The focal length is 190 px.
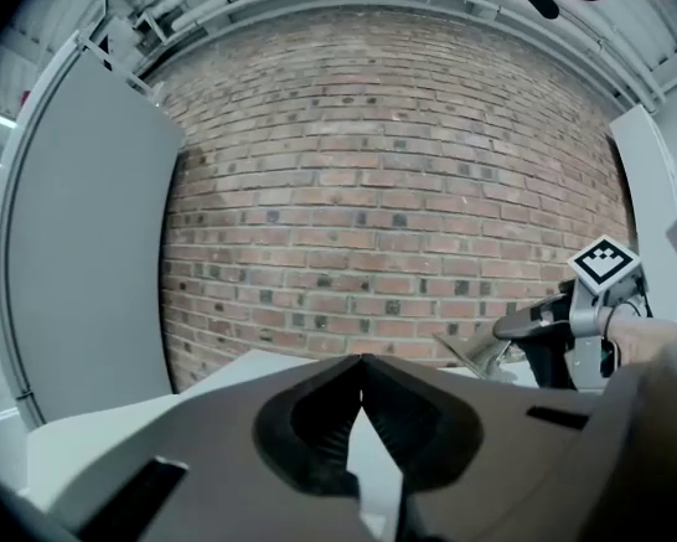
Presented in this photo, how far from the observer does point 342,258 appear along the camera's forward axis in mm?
508

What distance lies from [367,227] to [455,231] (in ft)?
0.824

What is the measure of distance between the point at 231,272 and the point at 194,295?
0.650 ft

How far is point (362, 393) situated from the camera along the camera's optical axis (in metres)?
0.100

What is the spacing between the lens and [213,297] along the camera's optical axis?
1.899 feet

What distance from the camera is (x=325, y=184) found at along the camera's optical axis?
1.683ft

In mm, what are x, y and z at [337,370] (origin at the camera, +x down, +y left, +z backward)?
(48, 1, -85)

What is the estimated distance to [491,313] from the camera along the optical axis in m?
0.440

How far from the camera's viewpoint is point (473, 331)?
44.9 centimetres

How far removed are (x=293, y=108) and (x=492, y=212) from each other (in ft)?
2.455

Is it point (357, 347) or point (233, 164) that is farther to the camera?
point (233, 164)

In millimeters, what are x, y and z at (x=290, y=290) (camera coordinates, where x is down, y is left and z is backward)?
(57, 138, -534)

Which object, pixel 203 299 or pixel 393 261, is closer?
pixel 393 261

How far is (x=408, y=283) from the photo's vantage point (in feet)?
1.579

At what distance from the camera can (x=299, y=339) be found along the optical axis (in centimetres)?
53.2

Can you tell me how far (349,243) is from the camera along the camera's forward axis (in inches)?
19.89

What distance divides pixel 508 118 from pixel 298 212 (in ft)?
2.795

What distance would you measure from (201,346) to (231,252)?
0.373m

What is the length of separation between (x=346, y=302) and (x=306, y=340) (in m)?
0.165

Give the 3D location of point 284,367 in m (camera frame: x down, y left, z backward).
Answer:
(0.256, 0.146, -0.464)

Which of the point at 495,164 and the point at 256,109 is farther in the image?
the point at 256,109
